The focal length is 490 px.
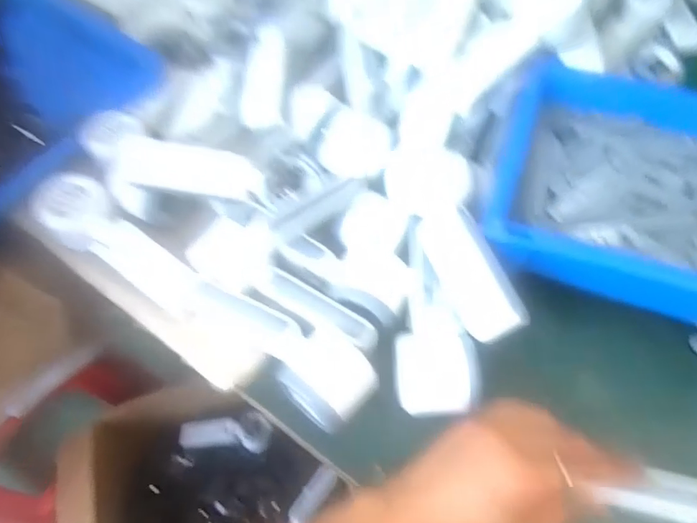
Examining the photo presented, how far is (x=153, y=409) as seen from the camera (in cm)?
85.0

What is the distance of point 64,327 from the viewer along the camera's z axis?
2.079 ft

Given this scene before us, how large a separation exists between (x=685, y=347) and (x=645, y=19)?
15.86 inches

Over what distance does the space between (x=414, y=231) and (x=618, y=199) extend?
181mm

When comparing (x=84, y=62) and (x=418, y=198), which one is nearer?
(x=418, y=198)

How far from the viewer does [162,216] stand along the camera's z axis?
0.447 meters

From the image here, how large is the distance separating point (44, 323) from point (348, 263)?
1.421 ft

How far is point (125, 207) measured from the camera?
0.437 metres

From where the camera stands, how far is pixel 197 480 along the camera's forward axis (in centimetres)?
85.6

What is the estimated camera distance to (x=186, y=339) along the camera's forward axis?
0.410 m

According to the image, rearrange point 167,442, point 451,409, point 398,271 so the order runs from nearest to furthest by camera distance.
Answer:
point 451,409
point 398,271
point 167,442

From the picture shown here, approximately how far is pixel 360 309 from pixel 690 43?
0.544m

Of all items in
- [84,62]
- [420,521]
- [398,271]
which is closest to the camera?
[420,521]

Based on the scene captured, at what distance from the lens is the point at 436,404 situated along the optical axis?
36.1 cm

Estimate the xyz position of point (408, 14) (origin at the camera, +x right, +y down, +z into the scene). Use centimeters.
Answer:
(6.1, -25.3, 50.0)

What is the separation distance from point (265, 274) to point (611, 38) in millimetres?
500

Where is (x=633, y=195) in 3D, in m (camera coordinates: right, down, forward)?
(0.247, -0.057, 0.424)

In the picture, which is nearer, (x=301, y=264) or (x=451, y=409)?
(x=451, y=409)

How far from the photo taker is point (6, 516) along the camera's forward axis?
89.8 centimetres

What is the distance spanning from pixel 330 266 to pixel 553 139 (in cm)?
24.0

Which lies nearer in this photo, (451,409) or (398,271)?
(451,409)

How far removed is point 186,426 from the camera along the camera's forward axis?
877mm

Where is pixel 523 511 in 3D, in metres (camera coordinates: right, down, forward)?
(0.104, 0.148, 0.289)
